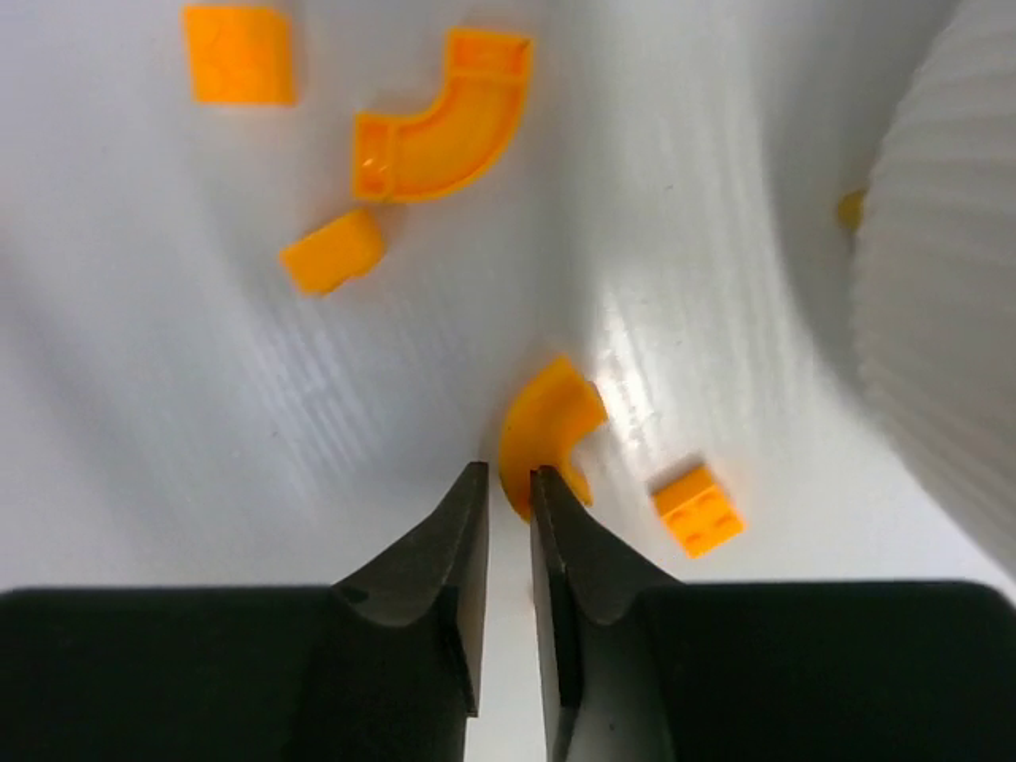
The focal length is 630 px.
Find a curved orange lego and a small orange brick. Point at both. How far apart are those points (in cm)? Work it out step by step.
Curved orange lego: at (418, 157), depth ≈ 12.0 cm
Small orange brick: at (696, 511), depth ≈ 14.9 cm
Difference in the image plane ≈ 9.7 cm
Depth difference = 14.9 - 12.0 = 2.9 cm
Total distance = √(difference in the image plane² + depth difference²) = √(9.7² + 2.9²) = 10.1 cm
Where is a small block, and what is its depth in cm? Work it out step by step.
Pixel: (343, 250)
Opposite edges: (294, 279), (379, 230)
Apparent span = √((379 - 294)² + (279 - 230)²) = 98 px
Real span ≈ 2.0 cm
Distance = focal length · real span / apparent span = 630 · 2.0 / 98 = 12.9 cm
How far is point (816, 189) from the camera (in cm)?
12.9
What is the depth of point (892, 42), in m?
0.12
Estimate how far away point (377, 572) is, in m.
0.09
